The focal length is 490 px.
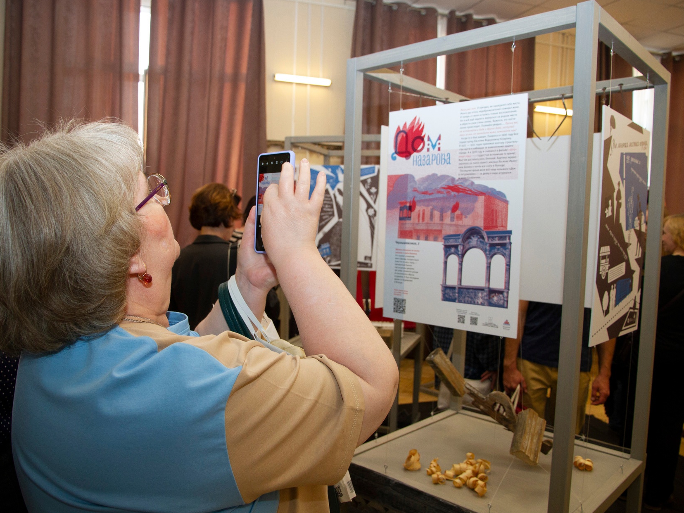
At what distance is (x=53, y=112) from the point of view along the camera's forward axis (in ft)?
13.1

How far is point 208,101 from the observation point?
4.48 meters

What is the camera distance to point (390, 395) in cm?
66

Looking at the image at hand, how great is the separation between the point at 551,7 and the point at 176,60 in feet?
12.6

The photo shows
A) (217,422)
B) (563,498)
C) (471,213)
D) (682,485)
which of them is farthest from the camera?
(682,485)

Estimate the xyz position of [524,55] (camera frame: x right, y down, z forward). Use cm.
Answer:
(203, -224, 547)

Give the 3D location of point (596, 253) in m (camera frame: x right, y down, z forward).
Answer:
(0.72, -0.01, 1.41)

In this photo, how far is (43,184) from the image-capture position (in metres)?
0.60

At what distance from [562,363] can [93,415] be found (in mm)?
1059

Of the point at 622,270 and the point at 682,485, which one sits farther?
the point at 682,485

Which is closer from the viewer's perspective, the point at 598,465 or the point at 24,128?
the point at 598,465

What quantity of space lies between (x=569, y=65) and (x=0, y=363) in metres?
6.18

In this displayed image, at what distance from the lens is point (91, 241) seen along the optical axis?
597 millimetres

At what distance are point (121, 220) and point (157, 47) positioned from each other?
432 cm

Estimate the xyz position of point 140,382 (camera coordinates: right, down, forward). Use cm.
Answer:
(-24, 15, 57)

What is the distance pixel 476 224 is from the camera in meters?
1.43

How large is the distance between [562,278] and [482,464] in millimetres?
616

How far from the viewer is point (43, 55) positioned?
12.8 ft

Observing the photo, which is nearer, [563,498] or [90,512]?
[90,512]

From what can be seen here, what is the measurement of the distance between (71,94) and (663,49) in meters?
6.77

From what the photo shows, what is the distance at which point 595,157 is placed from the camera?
1581 mm

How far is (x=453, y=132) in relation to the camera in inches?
56.9

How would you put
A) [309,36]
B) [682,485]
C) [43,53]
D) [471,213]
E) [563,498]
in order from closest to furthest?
[563,498], [471,213], [682,485], [43,53], [309,36]
